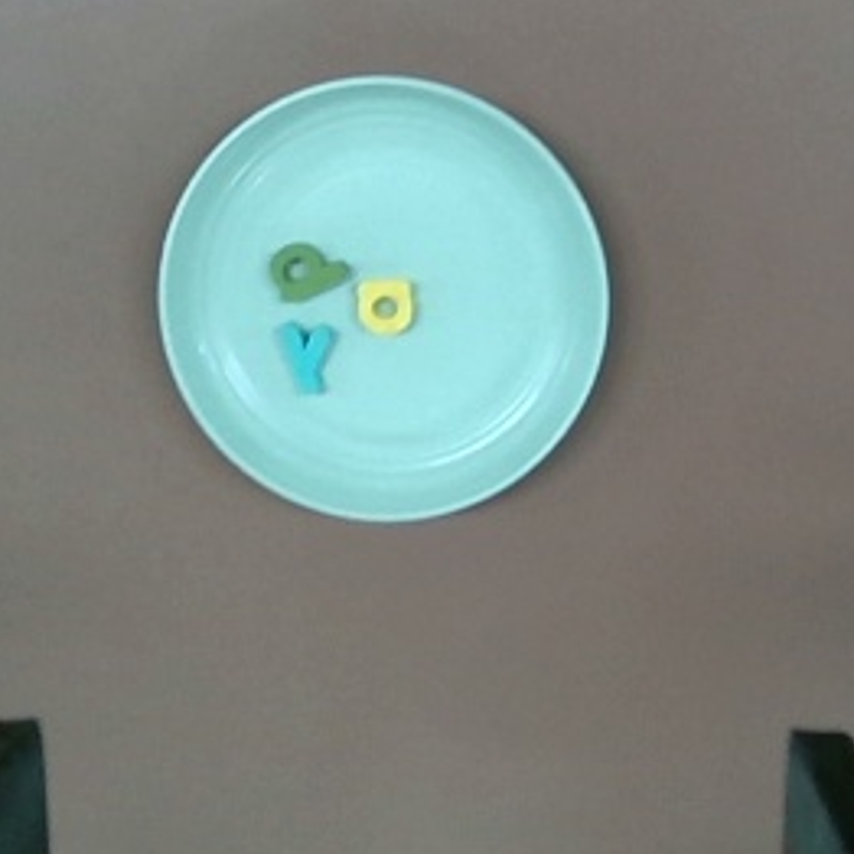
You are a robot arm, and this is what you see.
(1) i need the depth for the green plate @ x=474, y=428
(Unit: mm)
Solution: 585
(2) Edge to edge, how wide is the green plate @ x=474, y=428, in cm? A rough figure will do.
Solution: 20
